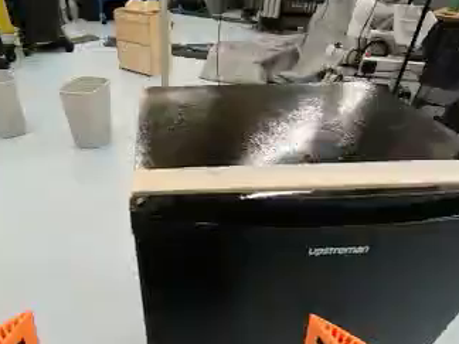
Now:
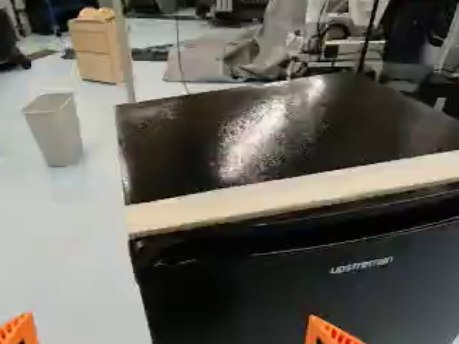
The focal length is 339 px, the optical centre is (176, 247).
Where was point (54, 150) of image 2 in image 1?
[83, 131]
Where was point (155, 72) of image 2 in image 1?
[192, 69]
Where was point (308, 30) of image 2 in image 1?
[348, 43]
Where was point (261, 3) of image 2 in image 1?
[308, 12]
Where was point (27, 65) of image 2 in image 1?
[70, 48]
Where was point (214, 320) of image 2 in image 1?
[200, 284]
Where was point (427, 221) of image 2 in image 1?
[404, 217]
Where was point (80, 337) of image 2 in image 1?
[82, 308]
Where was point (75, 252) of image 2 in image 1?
[90, 230]
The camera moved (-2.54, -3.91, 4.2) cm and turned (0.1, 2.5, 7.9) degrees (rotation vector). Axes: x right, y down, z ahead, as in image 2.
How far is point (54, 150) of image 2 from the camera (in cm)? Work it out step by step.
In image 1: (83, 131)
Lens distortion: small
With the camera's turn undone = (83, 131) rotated by (-0.1, -2.5, -7.9) degrees = (52, 145)
Shift in y = 145 - 150 = -5 px, too small to triangulate
Depth ≈ 211.0 cm
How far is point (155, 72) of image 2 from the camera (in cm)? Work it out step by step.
In image 1: (192, 69)
Lens distortion: small
With the camera's turn undone = (192, 69) rotated by (-0.1, -2.5, -7.9) degrees = (153, 70)
Shift in x = 153 - 155 = -2 px, too small to triangulate
Depth ≈ 375.6 cm
